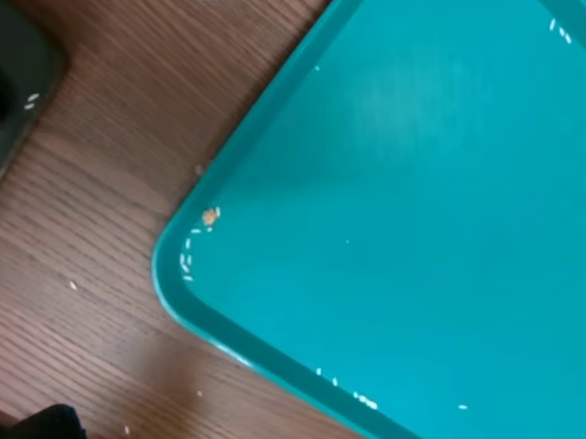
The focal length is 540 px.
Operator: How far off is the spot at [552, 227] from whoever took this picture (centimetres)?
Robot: 35 centimetres
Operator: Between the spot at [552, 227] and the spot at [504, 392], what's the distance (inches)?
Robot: 5 inches
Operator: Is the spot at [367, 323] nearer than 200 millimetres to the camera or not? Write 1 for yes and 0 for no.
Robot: 0
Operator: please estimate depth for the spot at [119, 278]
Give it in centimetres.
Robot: 35 centimetres
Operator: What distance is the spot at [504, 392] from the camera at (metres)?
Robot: 0.38 metres
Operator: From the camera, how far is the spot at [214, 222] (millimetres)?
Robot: 337 millimetres
